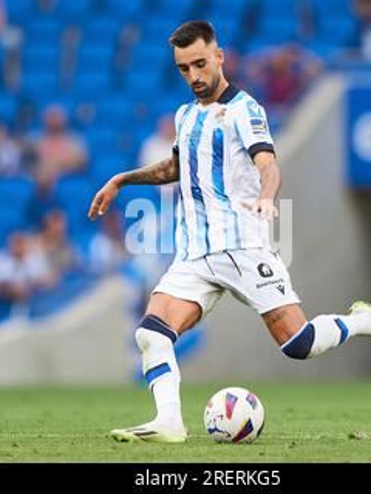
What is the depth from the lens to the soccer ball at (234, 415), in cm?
1018.0
